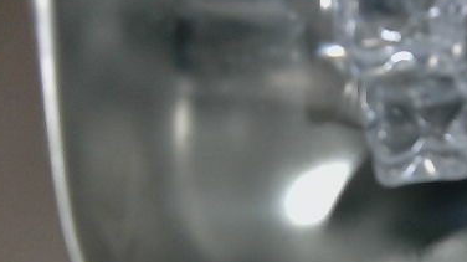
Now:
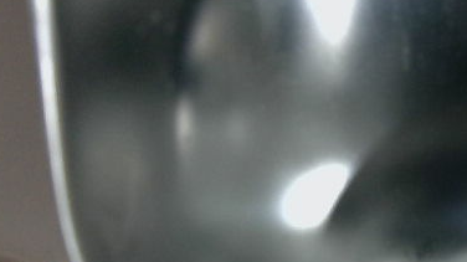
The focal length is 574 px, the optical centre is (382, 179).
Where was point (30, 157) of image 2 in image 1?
[44, 185]
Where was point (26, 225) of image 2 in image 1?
[39, 249]
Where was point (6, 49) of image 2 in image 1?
[19, 80]
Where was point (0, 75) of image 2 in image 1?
[12, 106]
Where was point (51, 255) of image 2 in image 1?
out of view
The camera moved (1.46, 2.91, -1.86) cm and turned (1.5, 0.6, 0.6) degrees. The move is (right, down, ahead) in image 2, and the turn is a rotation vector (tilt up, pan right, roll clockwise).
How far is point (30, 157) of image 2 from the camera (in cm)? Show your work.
Same point in image 1: (44, 185)
Lens distortion: small
Without the rotation = (44, 185) rotated by (-1.5, -0.6, -0.6) degrees = (36, 204)
Disparity in y = 204 − 157 = 47 px
Pixels from centre = 204 − 179 = 25 px
Depth = (focal length × move down − pixels from centre × move ahead) ÷ disparity = (574 × 2.91 − 25 × (-1.86)) ÷ 47 = (1670.34 − (-46.5)) ÷ 47 = 1716.84 ÷ 47 = 36.5 cm
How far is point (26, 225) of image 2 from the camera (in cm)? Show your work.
Same point in image 1: (39, 249)
Lens distortion: small
Without the rotation = (39, 249) rotated by (-1.5, -0.6, -0.6) degrees = (30, 268)
Disparity in y = 268 − 225 = 43 px
Pixels from centre = 268 − 179 = 89 px
Depth = (focal length × move down − pixels from centre × move ahead) ÷ disparity = (574 × 2.91 − 89 × (-1.86)) ÷ 43 = (1670.34 − (-165.54)) ÷ 43 = 1835.88 ÷ 43 = 42.7 cm
